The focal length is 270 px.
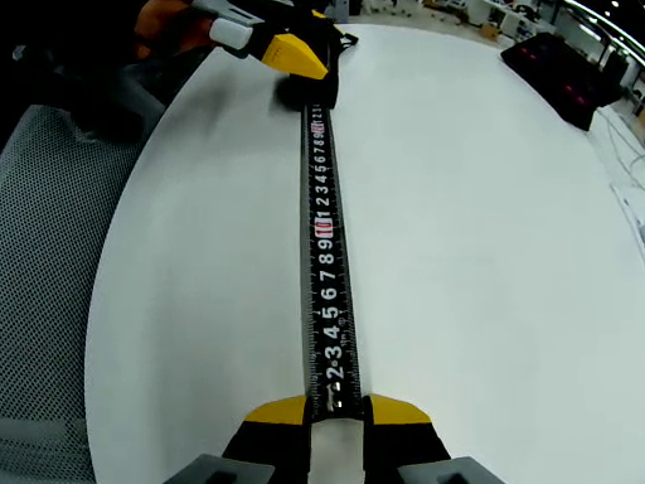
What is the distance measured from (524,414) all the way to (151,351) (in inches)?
9.44

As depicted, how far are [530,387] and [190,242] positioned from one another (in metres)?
0.247

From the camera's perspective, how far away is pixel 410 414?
78 millimetres

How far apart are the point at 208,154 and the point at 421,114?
0.655 feet

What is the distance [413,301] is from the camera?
0.466 ft

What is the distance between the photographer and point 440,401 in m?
0.114

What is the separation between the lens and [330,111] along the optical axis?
22.9 centimetres

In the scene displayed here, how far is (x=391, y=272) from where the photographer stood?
15.1 cm

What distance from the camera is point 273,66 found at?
0.185m

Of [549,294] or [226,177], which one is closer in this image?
[549,294]

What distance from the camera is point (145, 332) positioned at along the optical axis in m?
0.142

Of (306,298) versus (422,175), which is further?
(422,175)

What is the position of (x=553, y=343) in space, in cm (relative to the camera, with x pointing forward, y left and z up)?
(12.0, -15.6, -6.5)

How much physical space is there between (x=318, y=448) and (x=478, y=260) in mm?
147

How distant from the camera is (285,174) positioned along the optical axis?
0.637ft

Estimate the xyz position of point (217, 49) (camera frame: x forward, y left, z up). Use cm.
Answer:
(38.6, 20.5, 37.3)

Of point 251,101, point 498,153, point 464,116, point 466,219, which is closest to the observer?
point 466,219

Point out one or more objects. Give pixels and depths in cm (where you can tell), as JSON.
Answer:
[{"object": "grey mesh chair", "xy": [22, 308]}, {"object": "blade", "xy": [325, 246], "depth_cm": 14.7}]
